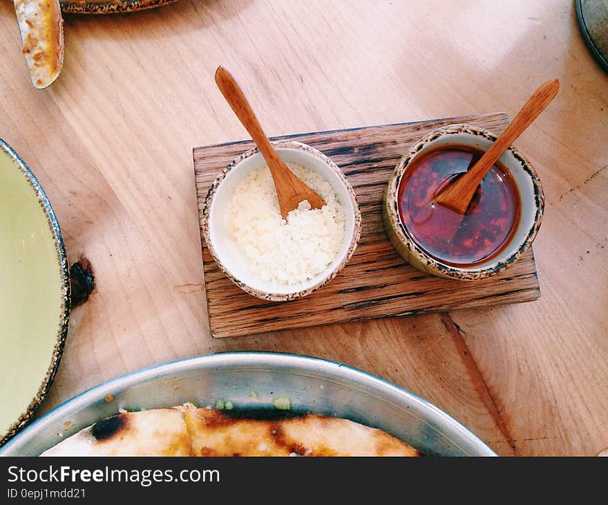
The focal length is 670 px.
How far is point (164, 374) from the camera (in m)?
0.337
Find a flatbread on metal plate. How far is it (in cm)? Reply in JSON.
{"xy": [226, 436], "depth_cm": 33.0}
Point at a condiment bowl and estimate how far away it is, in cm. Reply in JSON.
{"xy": [521, 182], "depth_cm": 32.4}
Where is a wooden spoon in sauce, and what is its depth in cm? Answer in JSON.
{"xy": [275, 164], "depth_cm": 31.6}
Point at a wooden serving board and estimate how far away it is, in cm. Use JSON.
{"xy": [373, 251], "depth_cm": 34.9}
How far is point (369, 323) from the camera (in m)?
0.361
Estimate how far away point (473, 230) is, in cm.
33.1
